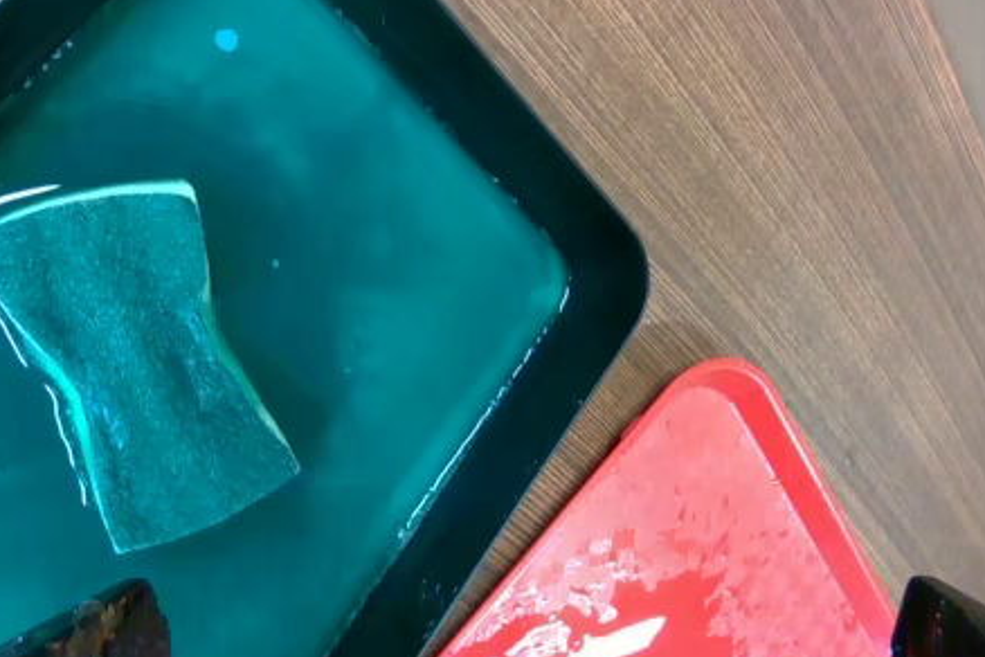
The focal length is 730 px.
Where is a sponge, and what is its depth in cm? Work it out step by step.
Location: (88, 271)
Edge pixels: (65, 193), (195, 531)
Size in the image = √((195 − 65)² + (531 − 193)²) = 362 px
Physical size ≈ 9.0 cm
Depth = focal length × physical size / size in the image = 730 × 9.0 / 362 = 18.1 cm
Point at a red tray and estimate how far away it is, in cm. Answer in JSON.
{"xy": [678, 637], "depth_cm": 34.1}
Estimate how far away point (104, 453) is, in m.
0.186
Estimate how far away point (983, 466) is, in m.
0.484
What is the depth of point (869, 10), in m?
0.370
